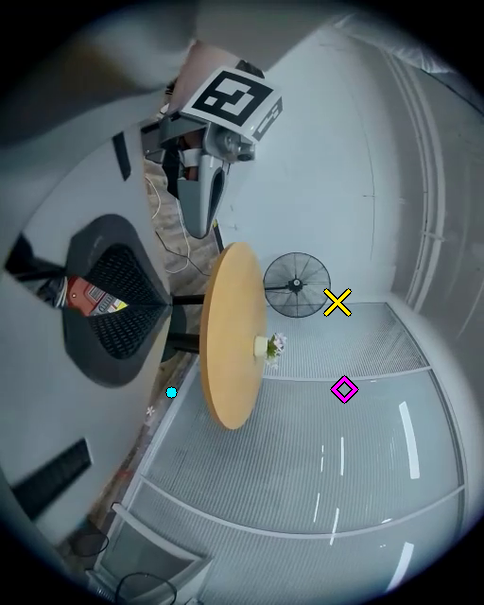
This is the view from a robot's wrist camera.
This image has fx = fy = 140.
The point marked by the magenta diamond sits 0.9 m from the camera.
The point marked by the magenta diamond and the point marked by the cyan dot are 1.4 m apart.
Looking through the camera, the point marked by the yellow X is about 1.7 m away.
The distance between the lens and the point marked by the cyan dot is 1.1 m.
